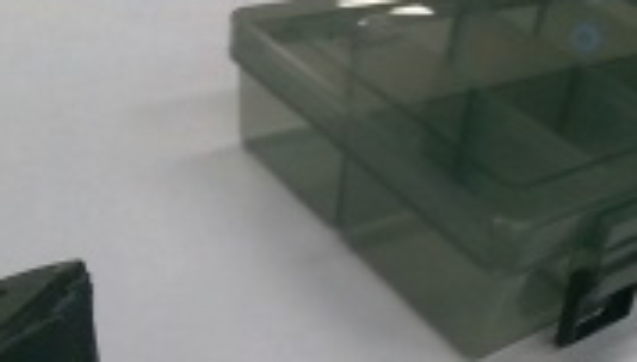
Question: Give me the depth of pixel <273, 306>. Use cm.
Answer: Maybe 21.4 centimeters.

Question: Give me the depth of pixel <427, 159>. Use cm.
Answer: Maybe 19.8 centimeters.

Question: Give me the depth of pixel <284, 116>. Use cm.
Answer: Maybe 25.0 centimeters.

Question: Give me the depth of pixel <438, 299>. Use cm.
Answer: Maybe 20.2 centimeters.

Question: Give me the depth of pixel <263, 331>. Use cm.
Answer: Maybe 20.5 centimeters.

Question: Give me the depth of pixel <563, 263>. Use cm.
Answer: Maybe 19.4 centimeters.

